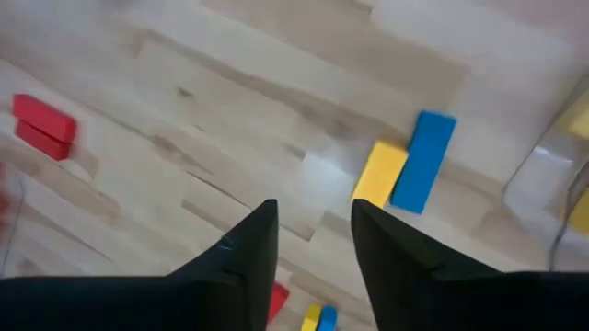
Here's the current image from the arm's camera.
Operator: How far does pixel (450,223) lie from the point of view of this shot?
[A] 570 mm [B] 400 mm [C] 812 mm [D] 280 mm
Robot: D
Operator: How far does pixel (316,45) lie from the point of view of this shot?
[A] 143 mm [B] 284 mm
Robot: B
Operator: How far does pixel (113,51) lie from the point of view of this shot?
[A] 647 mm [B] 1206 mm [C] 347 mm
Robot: C
